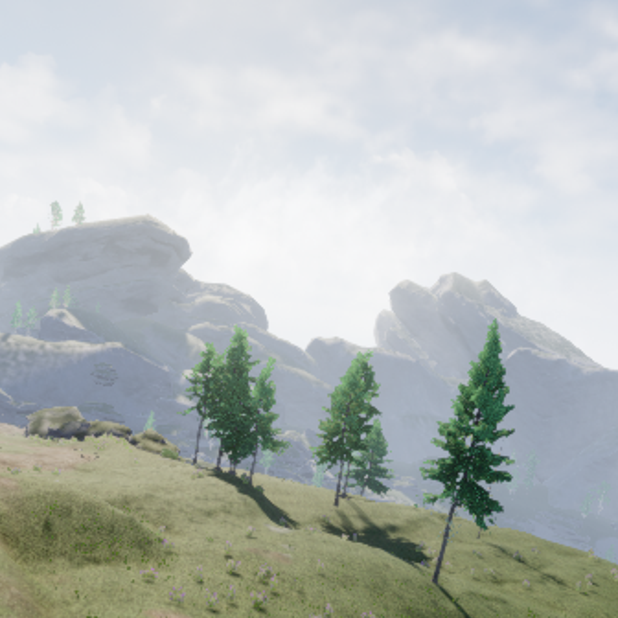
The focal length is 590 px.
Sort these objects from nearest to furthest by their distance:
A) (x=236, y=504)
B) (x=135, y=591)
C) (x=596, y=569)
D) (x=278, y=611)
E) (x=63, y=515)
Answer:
(x=135, y=591), (x=278, y=611), (x=63, y=515), (x=236, y=504), (x=596, y=569)

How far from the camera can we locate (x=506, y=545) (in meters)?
48.2

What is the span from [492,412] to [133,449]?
37227mm

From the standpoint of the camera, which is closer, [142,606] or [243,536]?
[142,606]

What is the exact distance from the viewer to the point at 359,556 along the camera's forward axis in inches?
1325

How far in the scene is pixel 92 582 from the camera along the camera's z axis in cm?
2168

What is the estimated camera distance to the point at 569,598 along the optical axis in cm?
3761

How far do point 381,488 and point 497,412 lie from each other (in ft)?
120

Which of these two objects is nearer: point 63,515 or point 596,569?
point 63,515

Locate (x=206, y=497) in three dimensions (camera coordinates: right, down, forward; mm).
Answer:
(-6882, 12762, 37637)

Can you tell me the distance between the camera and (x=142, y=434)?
59.9 m

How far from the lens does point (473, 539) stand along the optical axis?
48.1m

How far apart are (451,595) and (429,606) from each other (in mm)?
2885

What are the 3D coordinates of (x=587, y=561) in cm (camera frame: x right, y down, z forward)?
(2196, 2043, 4678)

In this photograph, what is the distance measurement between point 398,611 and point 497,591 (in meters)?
11.9

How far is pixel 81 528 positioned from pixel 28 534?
256 cm

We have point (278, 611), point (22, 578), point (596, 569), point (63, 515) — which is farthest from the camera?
point (596, 569)

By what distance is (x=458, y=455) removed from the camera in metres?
34.2

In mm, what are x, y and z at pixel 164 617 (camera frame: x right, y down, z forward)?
(-5171, 11068, 19574)

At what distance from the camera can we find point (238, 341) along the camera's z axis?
54486 mm

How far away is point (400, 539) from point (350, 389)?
1279 cm

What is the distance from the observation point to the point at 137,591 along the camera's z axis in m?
21.6

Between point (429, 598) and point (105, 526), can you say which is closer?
point (105, 526)
